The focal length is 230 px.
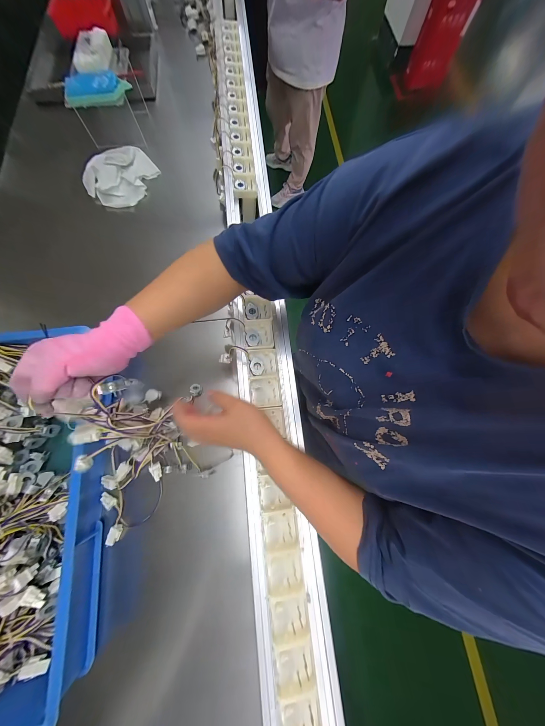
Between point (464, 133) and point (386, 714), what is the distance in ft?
7.432

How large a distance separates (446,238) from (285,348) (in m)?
0.283

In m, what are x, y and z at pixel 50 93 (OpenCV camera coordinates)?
(-0.700, -0.852, 0.726)

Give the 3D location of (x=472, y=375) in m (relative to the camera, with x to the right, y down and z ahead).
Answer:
(0.146, 0.009, 0.168)

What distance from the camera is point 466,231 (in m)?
0.157

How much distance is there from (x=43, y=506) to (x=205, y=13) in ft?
5.360

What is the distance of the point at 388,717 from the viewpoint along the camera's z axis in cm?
117.9

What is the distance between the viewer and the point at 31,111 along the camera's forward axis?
764mm

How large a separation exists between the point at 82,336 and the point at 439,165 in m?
0.343

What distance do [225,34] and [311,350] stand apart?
1004 mm

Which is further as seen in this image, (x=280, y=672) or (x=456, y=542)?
(x=280, y=672)

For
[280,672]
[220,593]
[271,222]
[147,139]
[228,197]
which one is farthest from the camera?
[147,139]

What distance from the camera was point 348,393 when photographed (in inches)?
10.29

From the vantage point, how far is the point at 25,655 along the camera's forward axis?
0.339m

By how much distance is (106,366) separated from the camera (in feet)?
0.867

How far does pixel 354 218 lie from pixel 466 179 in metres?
0.073

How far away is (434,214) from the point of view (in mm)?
166

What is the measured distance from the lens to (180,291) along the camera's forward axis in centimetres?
29.4

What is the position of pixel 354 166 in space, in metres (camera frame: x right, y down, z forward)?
(0.071, -0.172, 0.201)

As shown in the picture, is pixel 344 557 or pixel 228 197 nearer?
pixel 344 557

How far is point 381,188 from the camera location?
175mm

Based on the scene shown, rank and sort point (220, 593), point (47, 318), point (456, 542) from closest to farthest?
point (456, 542)
point (220, 593)
point (47, 318)

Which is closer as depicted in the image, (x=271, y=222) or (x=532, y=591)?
(x=532, y=591)
